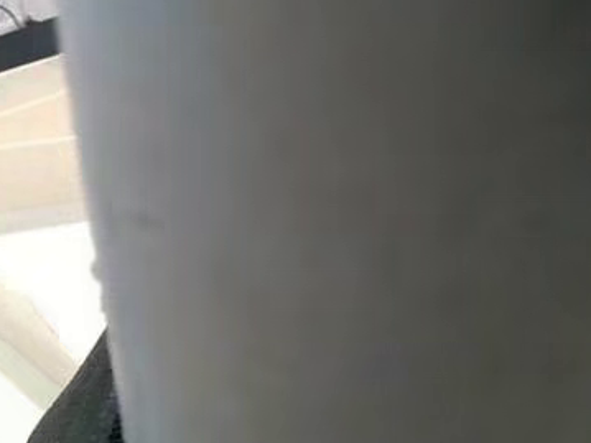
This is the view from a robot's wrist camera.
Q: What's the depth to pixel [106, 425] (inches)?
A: 2.6
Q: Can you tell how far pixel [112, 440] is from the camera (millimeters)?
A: 65
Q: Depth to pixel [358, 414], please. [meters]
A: 0.055
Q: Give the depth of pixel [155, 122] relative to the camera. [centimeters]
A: 4.9
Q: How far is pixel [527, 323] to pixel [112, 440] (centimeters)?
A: 4.1
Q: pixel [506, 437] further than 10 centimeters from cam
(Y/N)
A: N.
